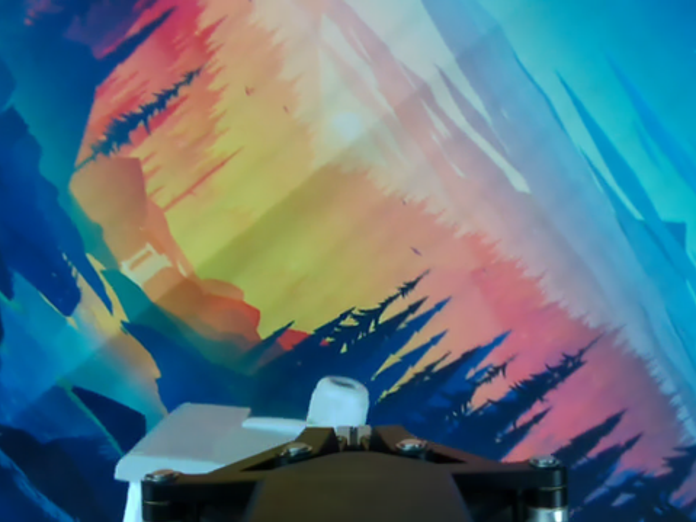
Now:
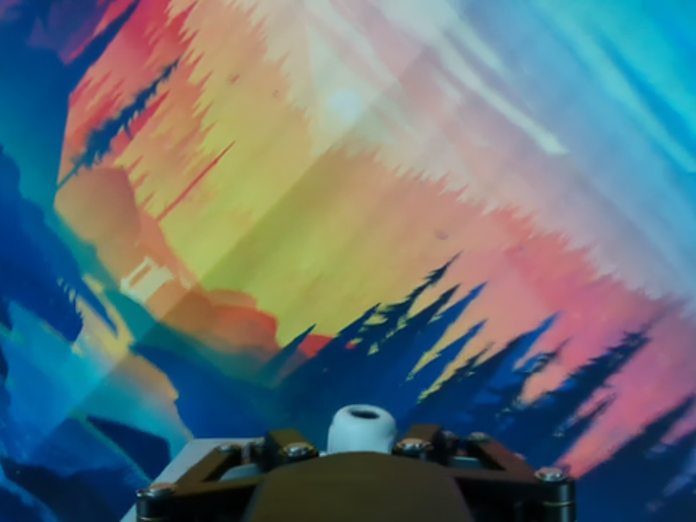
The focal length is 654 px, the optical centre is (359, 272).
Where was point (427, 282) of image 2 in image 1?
[399, 293]
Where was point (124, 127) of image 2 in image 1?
[143, 122]
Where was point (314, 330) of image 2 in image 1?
[293, 326]
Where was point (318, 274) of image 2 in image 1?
[304, 274]
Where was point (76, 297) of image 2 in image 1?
[77, 273]
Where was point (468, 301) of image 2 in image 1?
[433, 313]
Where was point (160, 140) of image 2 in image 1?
[175, 138]
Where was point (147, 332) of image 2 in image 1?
[140, 312]
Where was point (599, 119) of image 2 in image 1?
[561, 167]
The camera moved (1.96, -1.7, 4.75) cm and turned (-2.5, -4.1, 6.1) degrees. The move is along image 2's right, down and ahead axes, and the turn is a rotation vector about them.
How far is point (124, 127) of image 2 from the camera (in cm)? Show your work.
In image 1: (143, 122)
Lens distortion: small
With the camera's turn undone = (143, 122) rotated by (2.5, 4.1, -6.1) degrees = (176, 116)
Disparity in x = 176 - 124 = 52 px
Pixels from centre = 176 - 359 = -183 px
Depth = (focal length * move right - pixels from centre * move ahead) / disparity = (654 * 1.96 - (-183) * 4.75) / 52 = (1281.84 - (-869.25)) / 52 = 2151.09 / 52 = 41.4 cm
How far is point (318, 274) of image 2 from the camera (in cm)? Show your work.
In image 1: (304, 274)
Lens distortion: small
With the camera's turn undone = (304, 274) rotated by (2.5, 4.1, -6.1) degrees = (350, 249)
Disparity in x = 350 - 318 = 32 px
Pixels from centre = 350 - 359 = -9 px
Depth = (focal length * move right - pixels from centre * move ahead) / disparity = (654 * 1.96 - (-9) * 4.75) / 32 = (1281.84 - (-42.75)) / 32 = 1324.59 / 32 = 41.4 cm
